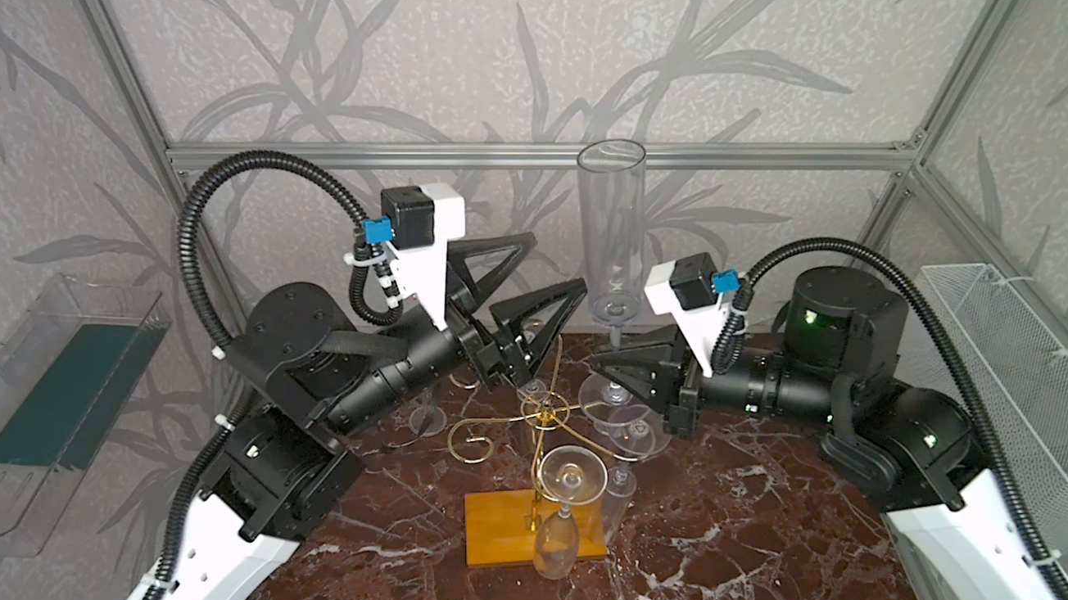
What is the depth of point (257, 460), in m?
0.404
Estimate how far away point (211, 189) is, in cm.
33.0
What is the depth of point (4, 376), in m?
0.679
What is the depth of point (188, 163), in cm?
95.2
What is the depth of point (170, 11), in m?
0.821
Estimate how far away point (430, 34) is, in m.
0.847
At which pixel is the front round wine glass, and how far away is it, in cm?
(569, 475), 63.2 cm
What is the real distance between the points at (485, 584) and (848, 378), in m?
0.637
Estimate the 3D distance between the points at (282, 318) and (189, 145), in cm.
77.4
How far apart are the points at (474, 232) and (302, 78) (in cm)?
36.6
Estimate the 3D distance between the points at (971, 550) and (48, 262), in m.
0.984
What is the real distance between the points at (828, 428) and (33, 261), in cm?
87.3
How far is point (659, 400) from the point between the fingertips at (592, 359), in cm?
7.1
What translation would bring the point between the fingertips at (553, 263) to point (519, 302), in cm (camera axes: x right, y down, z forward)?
-2.7, 3.8, -5.6
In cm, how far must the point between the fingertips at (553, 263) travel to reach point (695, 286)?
10.8
